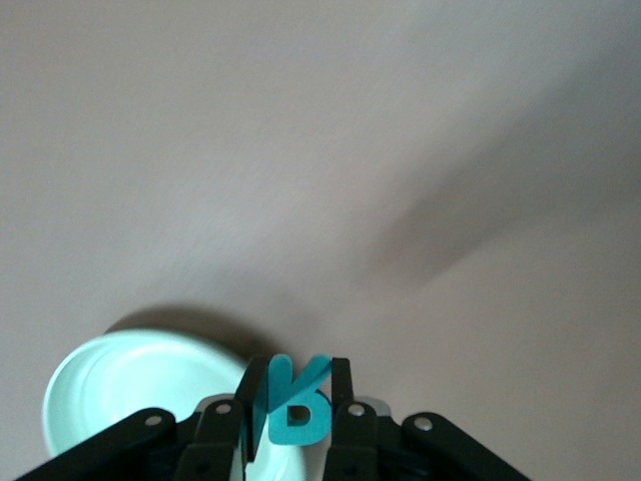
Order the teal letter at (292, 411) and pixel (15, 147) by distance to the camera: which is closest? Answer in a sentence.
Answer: Between the teal letter at (292, 411) and pixel (15, 147), the one closer to the camera is the teal letter at (292, 411).
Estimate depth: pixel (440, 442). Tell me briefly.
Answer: In camera coordinates, pixel (440, 442) has a depth of 10.1 cm.
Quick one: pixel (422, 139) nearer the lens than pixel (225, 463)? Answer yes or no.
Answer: No
